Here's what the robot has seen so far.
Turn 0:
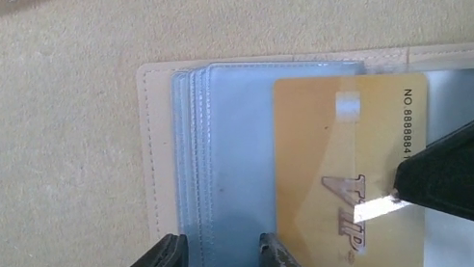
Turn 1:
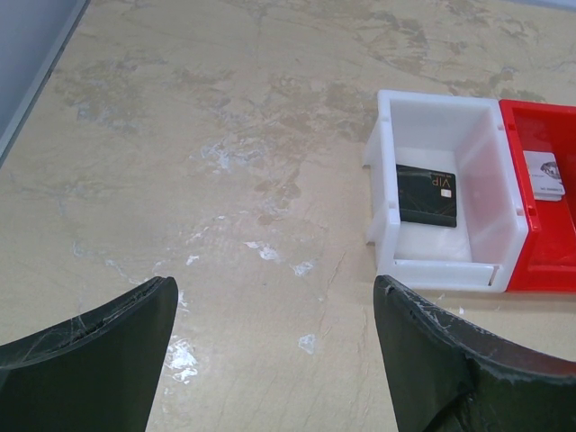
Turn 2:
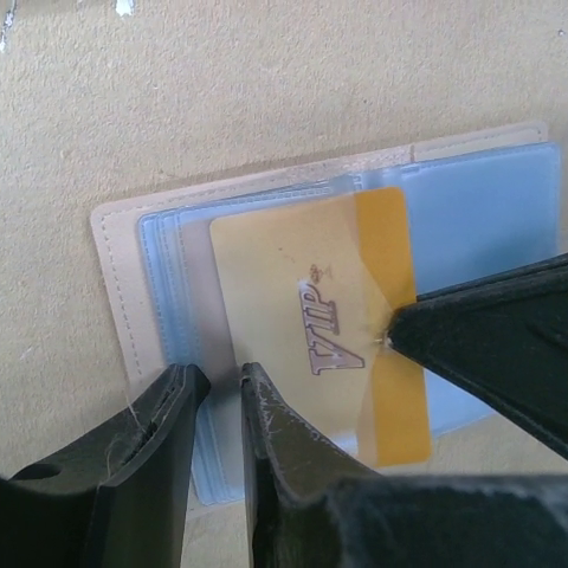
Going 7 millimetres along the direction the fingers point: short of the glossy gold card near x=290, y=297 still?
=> yes
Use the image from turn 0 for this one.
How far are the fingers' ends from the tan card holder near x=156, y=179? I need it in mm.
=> roughly 37 millimetres
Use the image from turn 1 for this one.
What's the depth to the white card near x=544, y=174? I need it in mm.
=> roughly 425 millimetres
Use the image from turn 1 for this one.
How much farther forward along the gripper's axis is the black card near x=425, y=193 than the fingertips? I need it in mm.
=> roughly 216 millimetres
